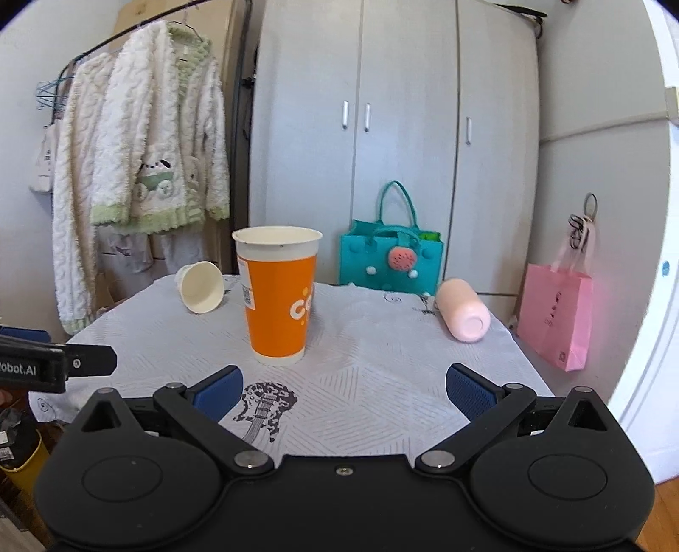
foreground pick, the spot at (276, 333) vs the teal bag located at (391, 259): The spot at (276, 333).
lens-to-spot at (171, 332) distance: 35.4 centimetres.
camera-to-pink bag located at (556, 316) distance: 75.1 centimetres.
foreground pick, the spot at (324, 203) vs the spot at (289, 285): The spot at (289, 285).
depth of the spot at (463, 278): 109.0 centimetres.
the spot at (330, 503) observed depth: 4.5 centimetres.
